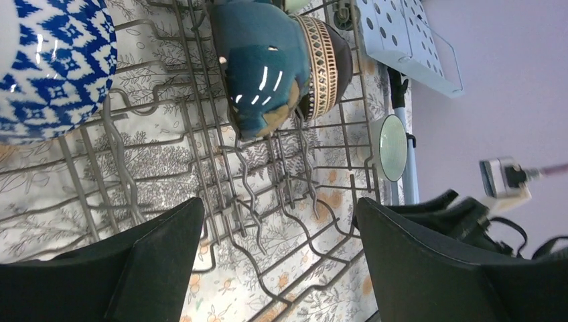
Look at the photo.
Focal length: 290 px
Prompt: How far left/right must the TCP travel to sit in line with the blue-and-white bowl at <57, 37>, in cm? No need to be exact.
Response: Left: 10 centimetres

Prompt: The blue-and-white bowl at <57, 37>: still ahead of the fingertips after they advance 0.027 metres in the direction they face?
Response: Yes

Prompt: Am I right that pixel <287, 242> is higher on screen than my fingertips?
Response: No

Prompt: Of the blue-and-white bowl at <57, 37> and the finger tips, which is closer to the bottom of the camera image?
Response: The finger tips

